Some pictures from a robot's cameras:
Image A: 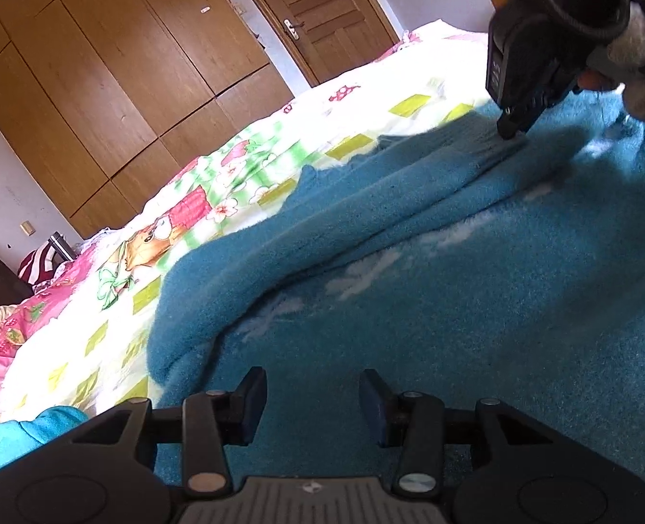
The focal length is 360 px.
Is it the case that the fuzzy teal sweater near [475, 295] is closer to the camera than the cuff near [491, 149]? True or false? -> True
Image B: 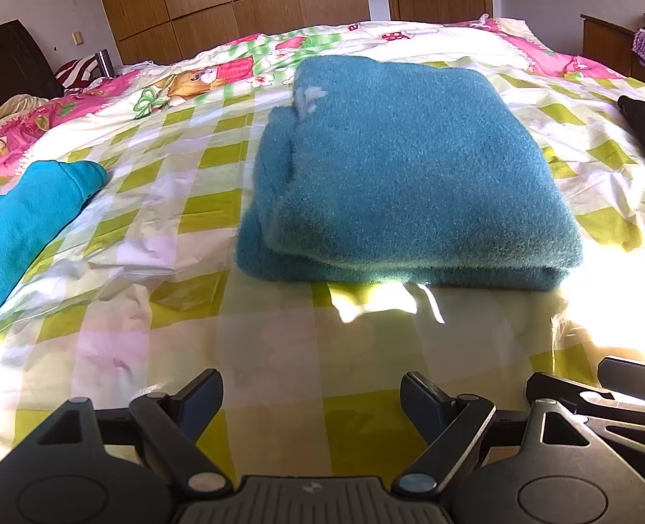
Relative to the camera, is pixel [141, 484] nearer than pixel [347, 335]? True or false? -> True
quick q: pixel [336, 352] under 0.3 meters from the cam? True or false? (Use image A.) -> True
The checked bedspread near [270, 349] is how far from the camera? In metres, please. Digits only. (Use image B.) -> 0.185
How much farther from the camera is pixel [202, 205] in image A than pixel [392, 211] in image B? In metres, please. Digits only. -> 0.371
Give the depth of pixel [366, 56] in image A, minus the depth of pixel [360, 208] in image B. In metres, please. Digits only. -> 2.387
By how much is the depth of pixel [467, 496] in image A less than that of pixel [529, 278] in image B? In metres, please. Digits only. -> 0.141
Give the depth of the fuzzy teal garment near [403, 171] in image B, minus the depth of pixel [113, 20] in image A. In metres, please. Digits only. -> -1.292
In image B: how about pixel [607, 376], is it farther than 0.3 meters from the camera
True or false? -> False
